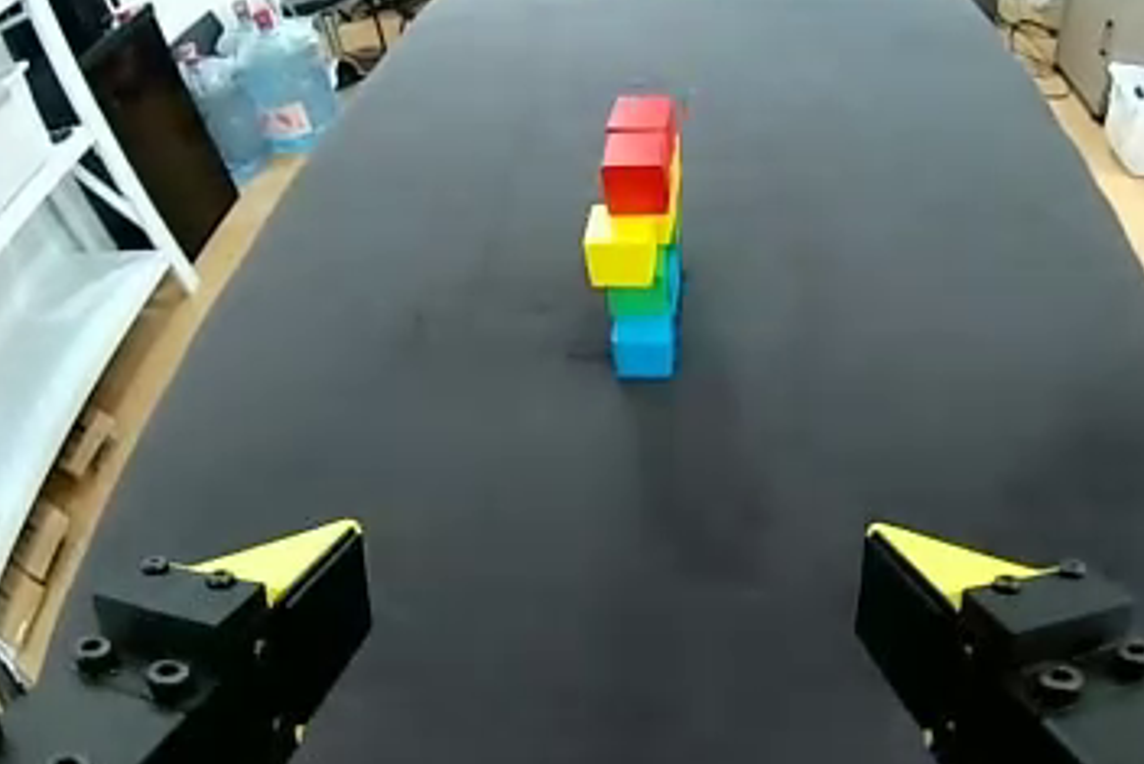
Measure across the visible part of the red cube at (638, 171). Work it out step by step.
Physical size ≈ 4.0 cm
Edge pixels: (638, 131), (638, 212)
Apparent size = 212 − 131 = 81 px
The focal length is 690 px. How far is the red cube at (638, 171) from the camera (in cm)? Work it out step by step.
Depth = focal length × physical size / apparent size = 690 × 4.0 / 81 = 34.1 cm
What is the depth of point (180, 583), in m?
0.07
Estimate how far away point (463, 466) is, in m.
0.35
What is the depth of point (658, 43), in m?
0.66
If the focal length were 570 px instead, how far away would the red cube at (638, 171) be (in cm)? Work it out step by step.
Depth = focal length × physical size / apparent size = 570 × 4.0 / 81 = 28.1 cm
